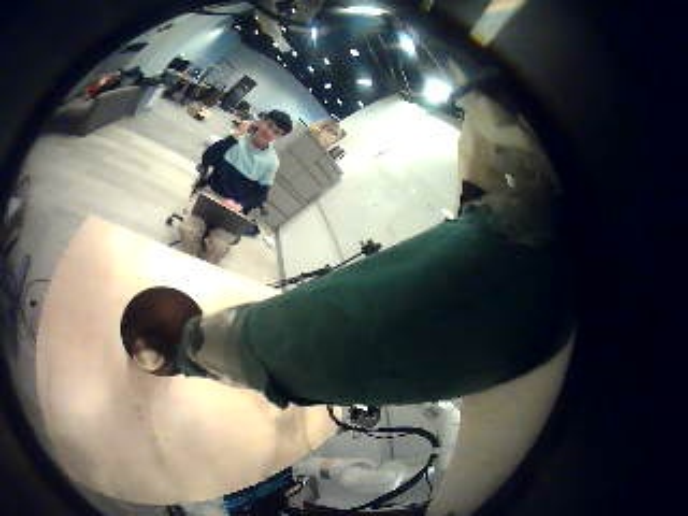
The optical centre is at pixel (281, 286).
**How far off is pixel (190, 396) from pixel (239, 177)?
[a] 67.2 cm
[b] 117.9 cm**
b

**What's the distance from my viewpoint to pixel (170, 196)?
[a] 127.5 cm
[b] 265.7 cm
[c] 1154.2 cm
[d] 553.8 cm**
a

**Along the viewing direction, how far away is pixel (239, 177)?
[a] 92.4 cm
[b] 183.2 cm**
a

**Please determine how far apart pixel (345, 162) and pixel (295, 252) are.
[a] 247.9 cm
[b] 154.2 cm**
b

